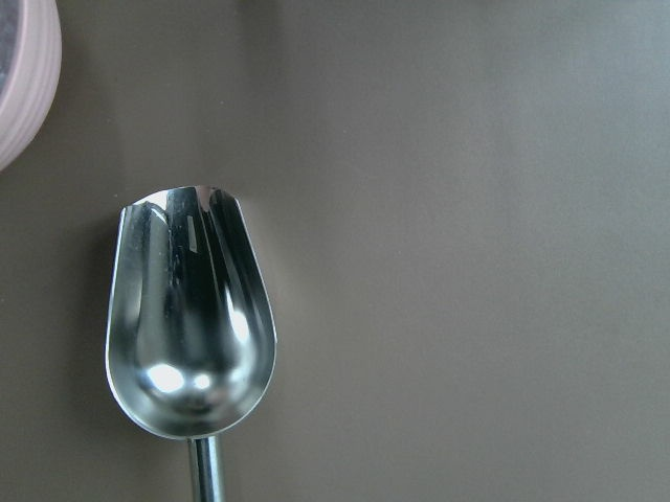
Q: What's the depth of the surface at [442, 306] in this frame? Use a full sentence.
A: Along the camera's viewing axis, the surface at [442, 306] is 322 millimeters out.
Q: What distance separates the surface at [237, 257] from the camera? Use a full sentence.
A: Along the camera's viewing axis, the surface at [237, 257] is 300 millimeters out.
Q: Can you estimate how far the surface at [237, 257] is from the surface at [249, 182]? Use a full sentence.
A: A straight line from the surface at [249, 182] to the surface at [237, 257] would be 50 millimeters long.
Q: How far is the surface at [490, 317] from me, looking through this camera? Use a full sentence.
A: By my estimate, the surface at [490, 317] is 323 millimeters from the camera.
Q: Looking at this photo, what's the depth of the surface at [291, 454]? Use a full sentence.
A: The distance between the camera and the surface at [291, 454] comes out to 322 millimeters.
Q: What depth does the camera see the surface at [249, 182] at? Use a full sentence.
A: By my estimate, the surface at [249, 182] is 311 millimeters from the camera.
